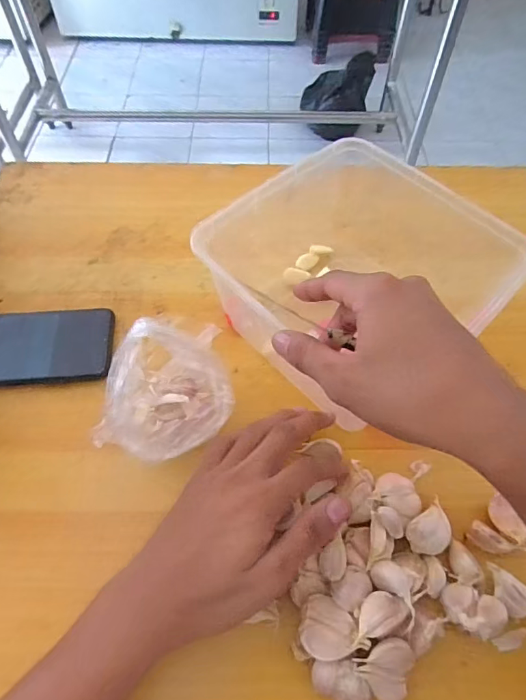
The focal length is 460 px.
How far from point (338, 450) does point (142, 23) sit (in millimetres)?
2474

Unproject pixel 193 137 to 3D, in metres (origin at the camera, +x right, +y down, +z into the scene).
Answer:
(-0.268, -0.822, 1.766)

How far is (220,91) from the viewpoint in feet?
6.285

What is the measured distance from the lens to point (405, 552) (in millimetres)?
313

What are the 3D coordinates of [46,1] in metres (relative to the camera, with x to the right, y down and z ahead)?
(-0.988, -1.594, 2.089)

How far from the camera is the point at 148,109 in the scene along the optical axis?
6.001 feet

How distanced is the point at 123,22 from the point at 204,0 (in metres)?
0.397

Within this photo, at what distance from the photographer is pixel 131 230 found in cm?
49.0

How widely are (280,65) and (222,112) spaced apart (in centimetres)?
43.8

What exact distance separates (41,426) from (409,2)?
168.0 cm

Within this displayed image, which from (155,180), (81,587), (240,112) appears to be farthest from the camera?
(240,112)

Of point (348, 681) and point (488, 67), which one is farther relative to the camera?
point (488, 67)

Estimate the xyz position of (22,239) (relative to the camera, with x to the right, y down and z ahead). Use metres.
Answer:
(-0.254, -0.117, 0.482)

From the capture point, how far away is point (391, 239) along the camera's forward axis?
19.02 inches

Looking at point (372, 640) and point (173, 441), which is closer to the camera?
point (372, 640)

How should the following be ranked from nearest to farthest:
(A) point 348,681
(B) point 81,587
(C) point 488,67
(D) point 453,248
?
(A) point 348,681
(B) point 81,587
(D) point 453,248
(C) point 488,67

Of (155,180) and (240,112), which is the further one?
(240,112)

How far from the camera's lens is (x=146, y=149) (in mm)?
1763

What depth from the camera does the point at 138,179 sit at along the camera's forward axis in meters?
0.541

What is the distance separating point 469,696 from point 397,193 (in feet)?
1.472

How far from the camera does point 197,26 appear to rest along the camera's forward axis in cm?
211.3

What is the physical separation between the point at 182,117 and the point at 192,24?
0.659 metres

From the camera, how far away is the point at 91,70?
6.547 feet
